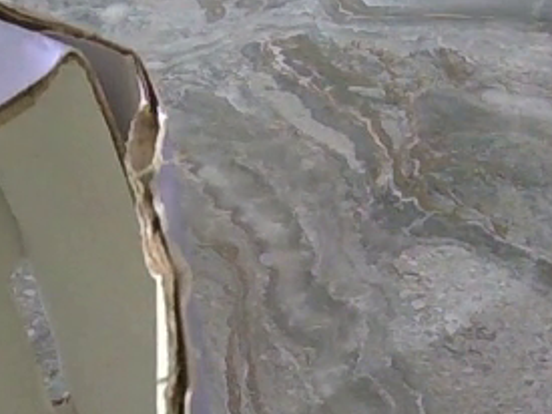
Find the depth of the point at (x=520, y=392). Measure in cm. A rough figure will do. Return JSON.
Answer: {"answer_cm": 22}
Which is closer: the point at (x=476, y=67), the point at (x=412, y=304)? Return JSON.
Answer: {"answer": "point at (x=412, y=304)"}
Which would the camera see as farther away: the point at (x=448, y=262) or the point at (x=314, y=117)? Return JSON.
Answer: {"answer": "point at (x=314, y=117)"}
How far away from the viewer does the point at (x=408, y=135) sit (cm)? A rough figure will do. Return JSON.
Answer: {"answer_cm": 32}
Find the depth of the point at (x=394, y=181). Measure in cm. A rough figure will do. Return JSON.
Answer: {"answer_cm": 30}
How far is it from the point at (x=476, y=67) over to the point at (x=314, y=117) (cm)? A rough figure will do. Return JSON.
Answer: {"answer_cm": 8}
